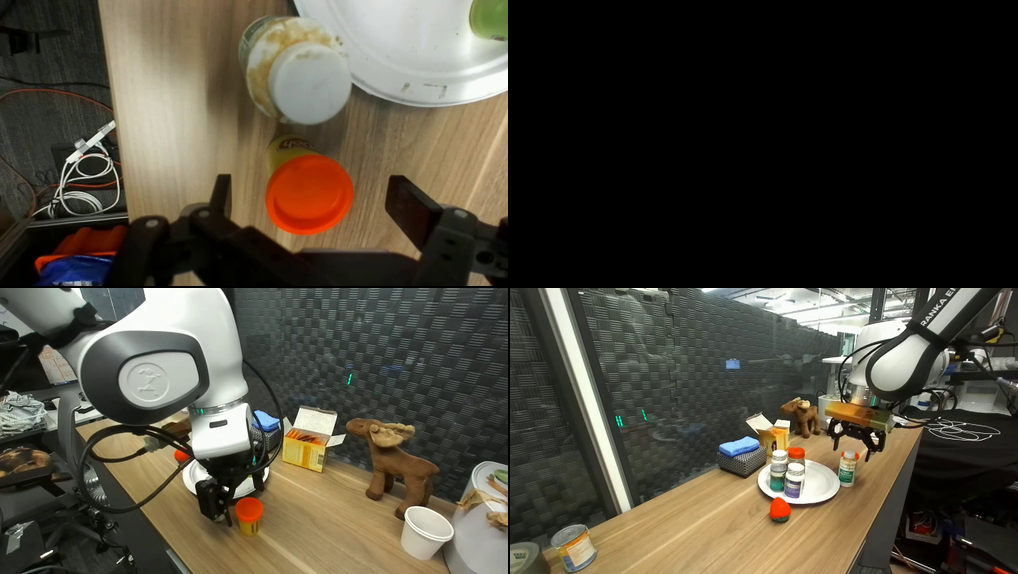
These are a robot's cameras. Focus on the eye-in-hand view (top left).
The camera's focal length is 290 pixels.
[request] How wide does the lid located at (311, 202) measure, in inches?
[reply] 2
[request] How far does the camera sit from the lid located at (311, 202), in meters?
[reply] 0.17
